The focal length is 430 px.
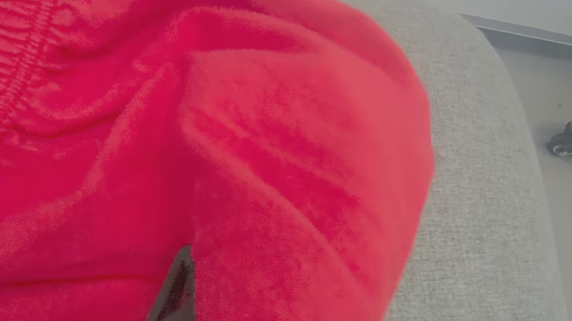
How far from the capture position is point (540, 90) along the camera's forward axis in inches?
31.57

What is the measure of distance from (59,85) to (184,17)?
1.67 inches

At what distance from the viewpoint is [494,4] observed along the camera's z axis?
747mm

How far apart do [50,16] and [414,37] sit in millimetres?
199

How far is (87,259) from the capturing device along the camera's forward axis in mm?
112

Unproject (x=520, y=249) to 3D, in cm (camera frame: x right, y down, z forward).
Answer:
(11.7, 4.5, 24.0)

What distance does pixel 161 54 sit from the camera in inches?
4.90

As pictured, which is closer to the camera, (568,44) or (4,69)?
(4,69)

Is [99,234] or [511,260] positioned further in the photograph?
[511,260]

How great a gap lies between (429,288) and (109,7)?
7.09 inches

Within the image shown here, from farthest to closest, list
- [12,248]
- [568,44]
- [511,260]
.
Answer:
[568,44] → [511,260] → [12,248]

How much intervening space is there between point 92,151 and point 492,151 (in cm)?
21.3

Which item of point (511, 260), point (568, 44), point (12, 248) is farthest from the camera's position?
point (568, 44)

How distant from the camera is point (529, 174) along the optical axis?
25.9 centimetres

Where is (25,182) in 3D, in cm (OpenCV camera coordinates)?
(-7.4, 0.6, 11.4)

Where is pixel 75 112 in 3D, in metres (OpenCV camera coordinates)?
(-0.061, -0.014, 0.119)

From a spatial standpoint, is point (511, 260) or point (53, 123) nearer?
point (53, 123)

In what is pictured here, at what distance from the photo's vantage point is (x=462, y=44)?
0.899 feet

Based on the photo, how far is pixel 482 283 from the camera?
0.226 meters

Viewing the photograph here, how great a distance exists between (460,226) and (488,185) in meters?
0.030

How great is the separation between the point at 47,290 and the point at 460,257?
7.48 inches

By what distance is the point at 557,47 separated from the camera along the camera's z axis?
0.839 meters

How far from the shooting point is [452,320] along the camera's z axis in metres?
0.212
